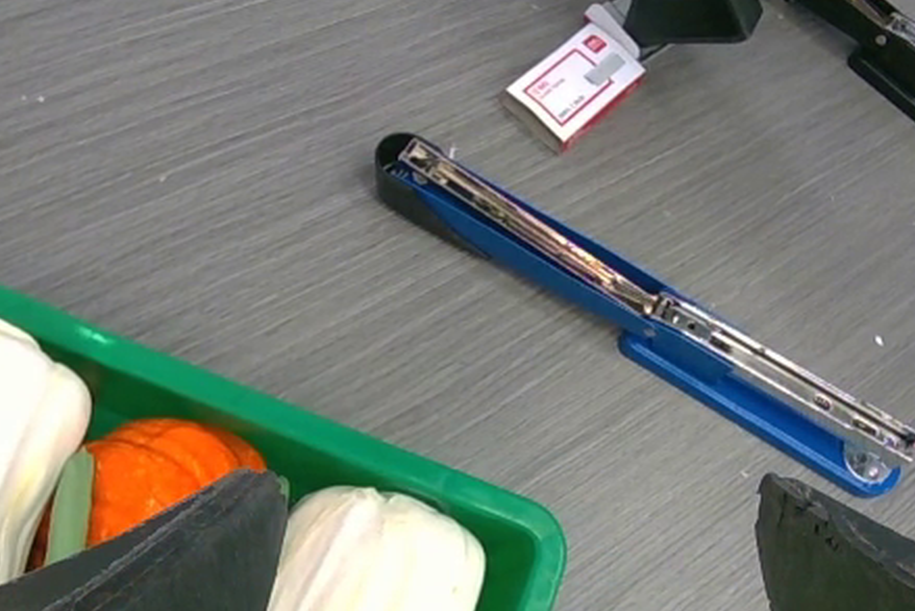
In the real world, the longest dimension of the blue stapler is about 11.3 inches.
The width of the little red-and-white box is 1.6 inches.
The breadth of the blue stapler is about 1.4 inches.
The distance from the camera to the little red-and-white box is 16.0 inches.
The real-world distance between the blue stapler @ 693,349 and the little red-and-white box @ 567,92 is approximately 5.7 inches.
Out of the green basket and the blue stapler, the one further from the camera is the blue stapler.
